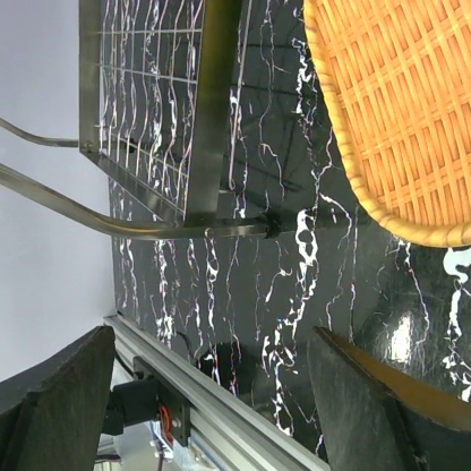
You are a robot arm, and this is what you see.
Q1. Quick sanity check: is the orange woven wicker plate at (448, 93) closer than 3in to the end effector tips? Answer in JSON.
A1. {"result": false}

